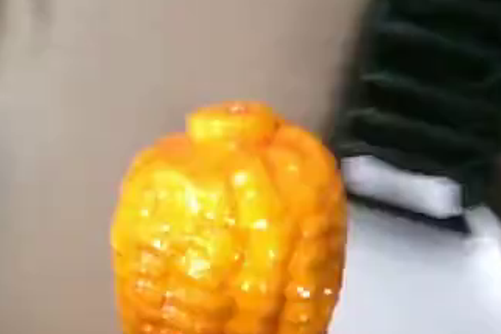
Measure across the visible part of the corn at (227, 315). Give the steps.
True span: about 4.5 cm
Endpoints: (119, 315), (330, 315)
Apparent span = 330 - 119 = 211 px
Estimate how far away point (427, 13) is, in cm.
38.3
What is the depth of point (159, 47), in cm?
43.1
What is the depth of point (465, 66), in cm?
39.3
